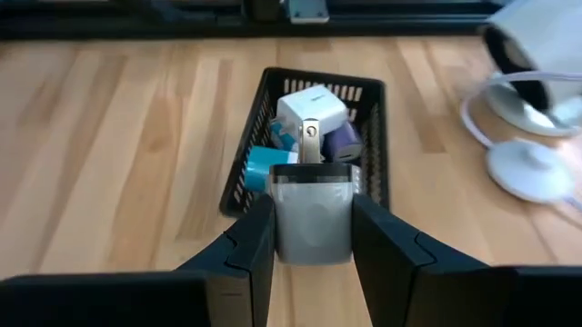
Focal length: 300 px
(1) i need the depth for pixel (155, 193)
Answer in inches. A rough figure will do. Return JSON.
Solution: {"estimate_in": 10}
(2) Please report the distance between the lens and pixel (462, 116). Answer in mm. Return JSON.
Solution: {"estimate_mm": 312}
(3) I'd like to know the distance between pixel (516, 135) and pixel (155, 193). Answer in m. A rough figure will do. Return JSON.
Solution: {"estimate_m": 0.36}
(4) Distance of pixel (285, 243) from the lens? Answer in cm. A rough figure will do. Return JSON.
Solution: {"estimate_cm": 10}
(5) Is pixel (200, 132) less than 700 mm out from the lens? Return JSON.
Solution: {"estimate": true}
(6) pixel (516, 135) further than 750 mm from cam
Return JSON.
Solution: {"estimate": false}
